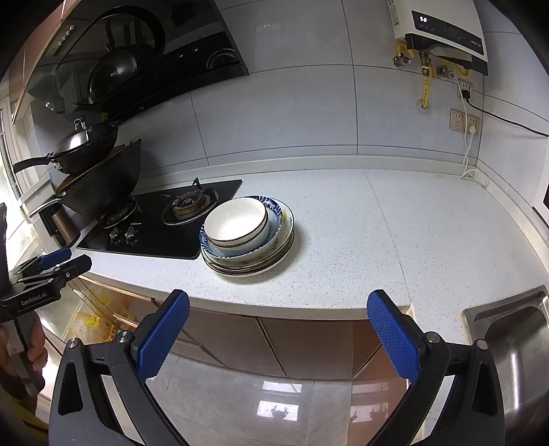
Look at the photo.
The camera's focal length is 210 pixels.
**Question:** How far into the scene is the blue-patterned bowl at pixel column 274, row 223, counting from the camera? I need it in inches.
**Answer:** 14.9 inches.

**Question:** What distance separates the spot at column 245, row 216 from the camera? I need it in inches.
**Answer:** 14.2 inches.

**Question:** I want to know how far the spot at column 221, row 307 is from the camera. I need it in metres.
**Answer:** 0.380 metres.

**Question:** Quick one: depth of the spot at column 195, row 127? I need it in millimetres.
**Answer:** 718 millimetres.

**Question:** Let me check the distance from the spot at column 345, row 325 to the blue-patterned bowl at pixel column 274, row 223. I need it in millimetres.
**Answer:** 237 millimetres.

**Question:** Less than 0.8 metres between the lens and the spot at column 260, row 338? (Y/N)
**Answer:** Y.

